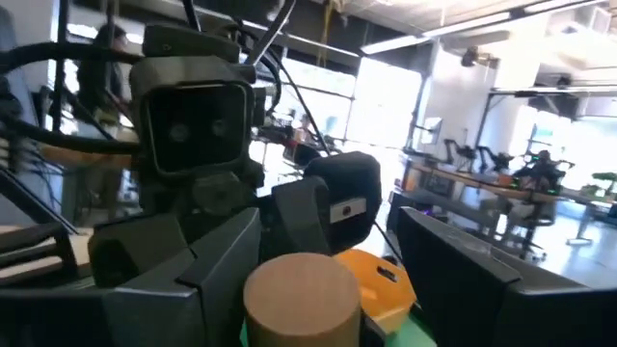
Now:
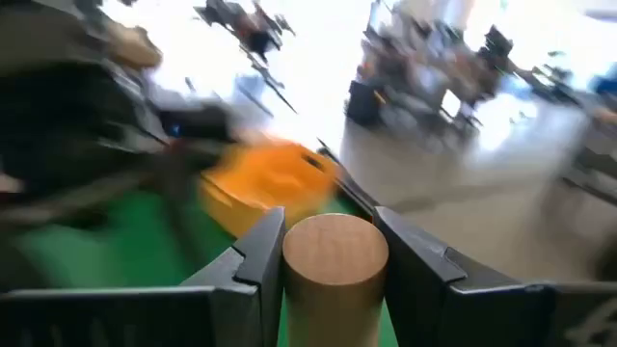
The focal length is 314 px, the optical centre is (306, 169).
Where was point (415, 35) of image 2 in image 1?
[456, 154]
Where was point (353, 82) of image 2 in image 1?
[392, 193]
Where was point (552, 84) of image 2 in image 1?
[608, 205]
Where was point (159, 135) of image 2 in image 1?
hidden
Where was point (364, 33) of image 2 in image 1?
[402, 149]
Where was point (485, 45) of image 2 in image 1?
[528, 166]
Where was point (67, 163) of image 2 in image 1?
moved
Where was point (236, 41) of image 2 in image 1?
[285, 153]
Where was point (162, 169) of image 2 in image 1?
moved
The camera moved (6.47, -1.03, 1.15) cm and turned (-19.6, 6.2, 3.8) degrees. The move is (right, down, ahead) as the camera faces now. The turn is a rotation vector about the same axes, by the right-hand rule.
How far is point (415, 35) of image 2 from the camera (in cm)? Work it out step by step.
Match in image 1: (456, 154)
Lens distortion: small
With the camera's turn undone = (456, 154) rotated by (19.6, -6.2, -3.8) degrees = (421, 34)
Shift in x = 421 - 415 = 6 px, too small to triangulate
Estimated depth ≈ 347.2 cm
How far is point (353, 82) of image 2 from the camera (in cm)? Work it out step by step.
Match in image 1: (392, 193)
Lens distortion: small
With the camera's turn undone = (392, 193) rotated by (19.6, -6.2, -3.8) degrees = (356, 79)
Shift in x = 356 - 353 = 3 px, too small to triangulate
Estimated depth ≈ 346.5 cm
